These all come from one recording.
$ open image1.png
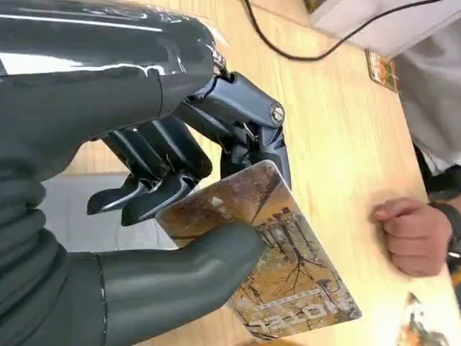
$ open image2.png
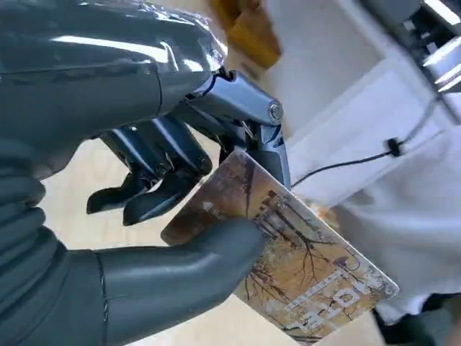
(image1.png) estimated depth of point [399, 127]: 18.7in
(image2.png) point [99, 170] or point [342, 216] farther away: Point [342, 216]
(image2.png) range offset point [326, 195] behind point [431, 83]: 6.0in
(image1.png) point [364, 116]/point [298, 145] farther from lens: Point [364, 116]
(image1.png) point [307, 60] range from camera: 15.0in
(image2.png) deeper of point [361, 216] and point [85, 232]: Point [361, 216]
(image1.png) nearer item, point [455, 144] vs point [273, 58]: Point [273, 58]
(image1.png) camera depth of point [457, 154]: 27.2in
